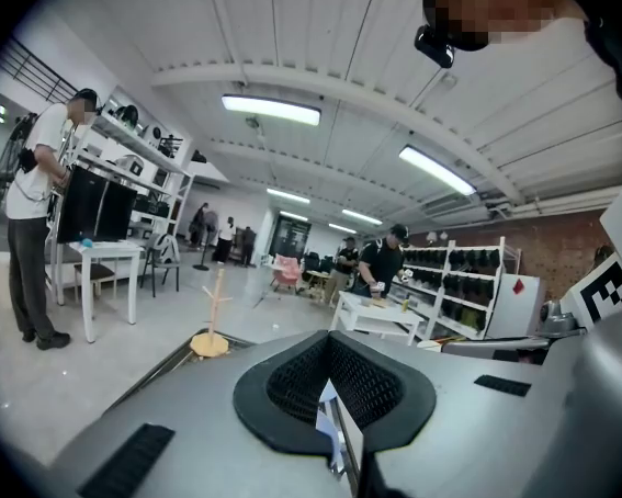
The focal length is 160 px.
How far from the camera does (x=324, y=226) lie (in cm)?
554.2

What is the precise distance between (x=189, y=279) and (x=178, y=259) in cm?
95.3

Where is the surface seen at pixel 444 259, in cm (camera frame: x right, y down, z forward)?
(237.0, 18.6, 243.3)

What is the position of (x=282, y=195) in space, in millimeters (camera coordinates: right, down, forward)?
(-819, -1509, 4596)

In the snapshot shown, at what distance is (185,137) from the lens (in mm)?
2460

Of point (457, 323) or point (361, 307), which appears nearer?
point (361, 307)

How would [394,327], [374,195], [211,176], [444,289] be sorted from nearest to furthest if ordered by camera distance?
[394,327] → [444,289] → [374,195] → [211,176]

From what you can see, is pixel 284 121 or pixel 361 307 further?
pixel 284 121

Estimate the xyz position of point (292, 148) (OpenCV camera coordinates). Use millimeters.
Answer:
(-365, -1842, 2795)

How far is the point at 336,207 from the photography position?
5020 mm

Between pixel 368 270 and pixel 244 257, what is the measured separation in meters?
4.702

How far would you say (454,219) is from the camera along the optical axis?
2676 mm

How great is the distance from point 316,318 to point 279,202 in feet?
12.934

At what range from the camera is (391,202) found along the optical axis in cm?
382.8

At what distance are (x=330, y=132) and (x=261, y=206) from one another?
12.249ft

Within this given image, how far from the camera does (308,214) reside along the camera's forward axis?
17.480ft

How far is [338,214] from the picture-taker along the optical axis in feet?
16.773

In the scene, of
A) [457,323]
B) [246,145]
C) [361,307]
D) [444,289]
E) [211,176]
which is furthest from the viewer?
[211,176]

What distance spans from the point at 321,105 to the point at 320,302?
3758mm

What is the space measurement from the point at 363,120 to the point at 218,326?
10.116 feet

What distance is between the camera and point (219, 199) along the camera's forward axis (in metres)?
5.192

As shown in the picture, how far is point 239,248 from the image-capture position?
5559 mm

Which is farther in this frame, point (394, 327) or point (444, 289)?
point (444, 289)
